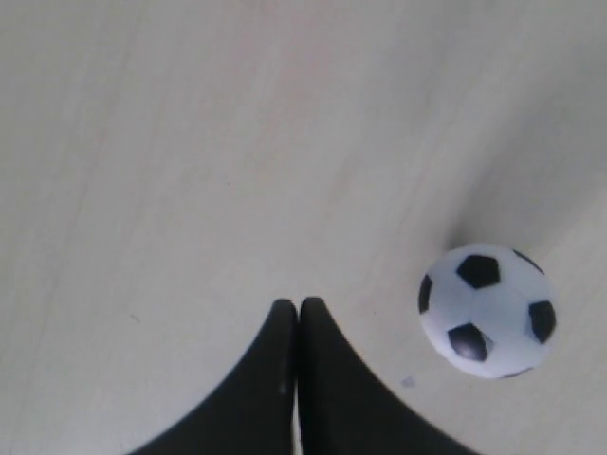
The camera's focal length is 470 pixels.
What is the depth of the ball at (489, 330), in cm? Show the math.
Real size: about 3.5 cm
Edges: (480, 244), (494, 378)
Apparent size = sqrt((494 - 480)^2 + (378 - 244)^2) = 135 px
Depth = focal length * real size / apparent size = 470 * 3.5 / 135 = 12.2 cm
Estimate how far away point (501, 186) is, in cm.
14.0
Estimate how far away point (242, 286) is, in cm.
15.3
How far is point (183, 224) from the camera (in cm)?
14.7
